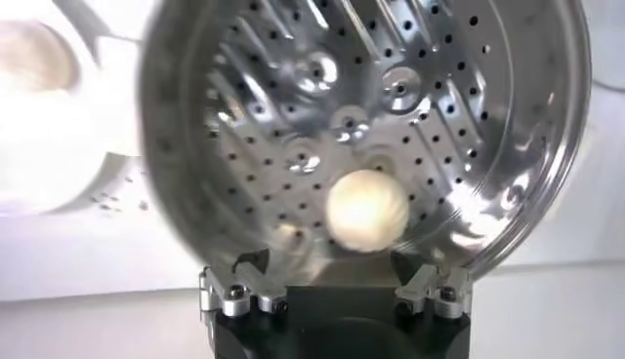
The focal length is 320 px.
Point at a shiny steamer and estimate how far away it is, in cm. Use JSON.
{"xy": [509, 117], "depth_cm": 27.7}
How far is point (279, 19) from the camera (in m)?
0.246
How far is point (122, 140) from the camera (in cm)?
23.1
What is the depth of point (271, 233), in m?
0.321
